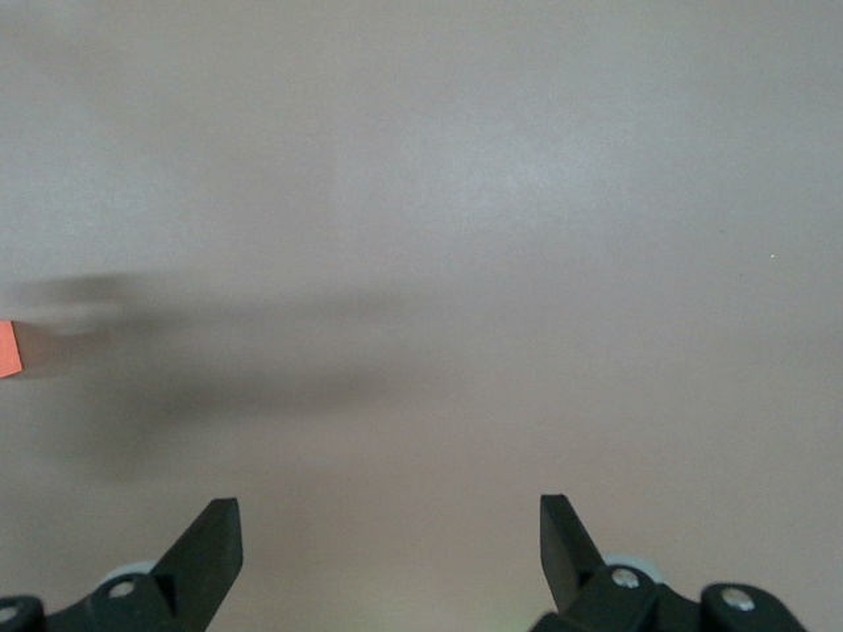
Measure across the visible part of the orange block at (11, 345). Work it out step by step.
Actual size ≈ 6.3 cm
Edge pixels: (11, 321), (11, 374)
Size in pixels = 374 - 321 = 53 px
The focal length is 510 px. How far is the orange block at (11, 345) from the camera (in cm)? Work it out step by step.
Distance from the camera = focal length * actual size / size in pixels = 510 * 6.3 / 53 = 60.6 cm
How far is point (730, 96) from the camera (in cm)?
55.2
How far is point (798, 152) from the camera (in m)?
0.56
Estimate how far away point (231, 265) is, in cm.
59.1
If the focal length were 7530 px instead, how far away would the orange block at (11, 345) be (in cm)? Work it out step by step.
Distance from the camera = focal length * actual size / size in pixels = 7530 * 6.3 / 53 = 895.1 cm
